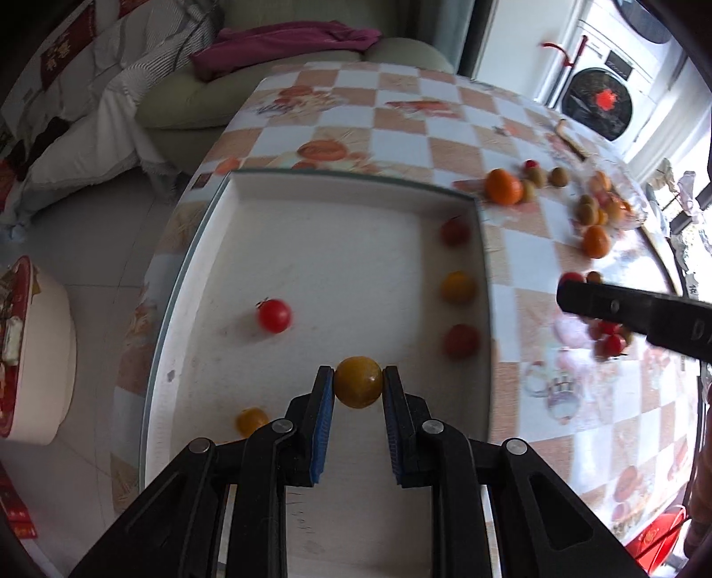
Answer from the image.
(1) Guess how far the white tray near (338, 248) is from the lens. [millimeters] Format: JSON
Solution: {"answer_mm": 206}
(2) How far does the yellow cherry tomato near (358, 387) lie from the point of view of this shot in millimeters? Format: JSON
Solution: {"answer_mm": 110}
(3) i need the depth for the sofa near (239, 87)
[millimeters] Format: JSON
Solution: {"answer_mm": 510}
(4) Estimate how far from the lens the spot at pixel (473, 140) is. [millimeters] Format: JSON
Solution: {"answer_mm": 279}
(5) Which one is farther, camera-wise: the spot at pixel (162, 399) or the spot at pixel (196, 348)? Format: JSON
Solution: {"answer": "spot at pixel (196, 348)"}
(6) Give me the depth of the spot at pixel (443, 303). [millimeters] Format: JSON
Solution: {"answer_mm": 193}
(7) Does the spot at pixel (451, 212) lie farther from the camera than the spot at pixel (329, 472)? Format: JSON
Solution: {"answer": true}
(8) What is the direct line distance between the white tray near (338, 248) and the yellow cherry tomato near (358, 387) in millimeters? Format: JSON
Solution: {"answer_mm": 124}
